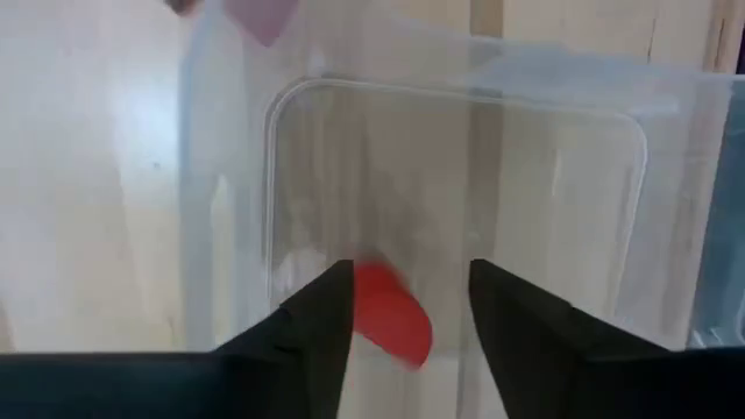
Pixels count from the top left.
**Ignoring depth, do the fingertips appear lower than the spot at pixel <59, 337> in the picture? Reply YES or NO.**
NO

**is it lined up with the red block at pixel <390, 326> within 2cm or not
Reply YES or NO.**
NO

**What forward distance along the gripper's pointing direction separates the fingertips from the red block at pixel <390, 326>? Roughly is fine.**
2cm

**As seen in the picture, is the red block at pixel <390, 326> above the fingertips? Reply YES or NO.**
NO

